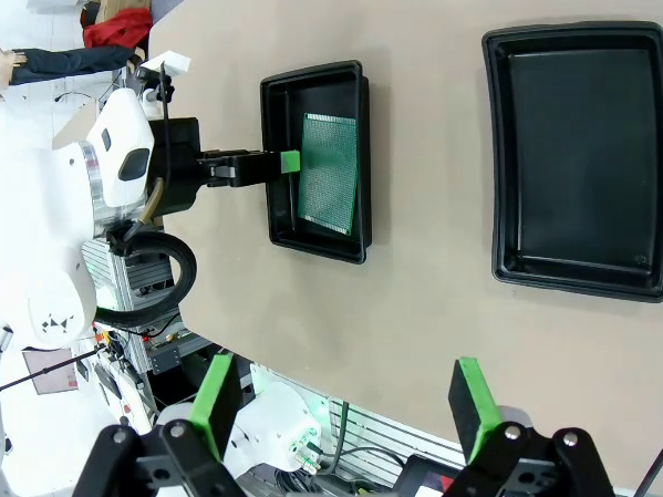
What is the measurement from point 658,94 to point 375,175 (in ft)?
0.866

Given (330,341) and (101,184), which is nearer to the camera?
(101,184)

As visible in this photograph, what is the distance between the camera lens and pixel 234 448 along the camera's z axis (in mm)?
656

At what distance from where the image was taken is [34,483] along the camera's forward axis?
2.026 m

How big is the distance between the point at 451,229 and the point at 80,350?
8.439 ft

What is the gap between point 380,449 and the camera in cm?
66.0

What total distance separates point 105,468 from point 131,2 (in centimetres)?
293.5

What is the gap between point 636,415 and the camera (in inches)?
9.65

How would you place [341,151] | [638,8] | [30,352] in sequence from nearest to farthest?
1. [638,8]
2. [341,151]
3. [30,352]

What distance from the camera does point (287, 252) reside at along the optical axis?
1.603 feet

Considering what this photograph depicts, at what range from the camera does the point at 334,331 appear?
18.28 inches

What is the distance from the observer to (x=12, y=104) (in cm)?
210.5

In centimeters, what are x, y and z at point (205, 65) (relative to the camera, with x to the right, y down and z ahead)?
(-18.7, -26.9, 52.1)

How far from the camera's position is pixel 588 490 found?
0.216ft

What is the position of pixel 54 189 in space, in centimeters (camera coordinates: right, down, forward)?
(-21.0, -4.5, 24.7)

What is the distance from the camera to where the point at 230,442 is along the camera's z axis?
66.4cm

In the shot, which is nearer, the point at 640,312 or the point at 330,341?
the point at 640,312

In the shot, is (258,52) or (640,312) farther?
(258,52)

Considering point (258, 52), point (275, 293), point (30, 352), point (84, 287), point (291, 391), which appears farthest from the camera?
point (30, 352)

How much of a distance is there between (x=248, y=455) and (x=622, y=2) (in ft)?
2.699

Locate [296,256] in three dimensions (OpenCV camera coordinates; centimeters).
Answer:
(-4.3, 0.9, 47.8)

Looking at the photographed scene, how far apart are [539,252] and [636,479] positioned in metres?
0.251

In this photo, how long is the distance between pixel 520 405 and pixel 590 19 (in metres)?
0.337
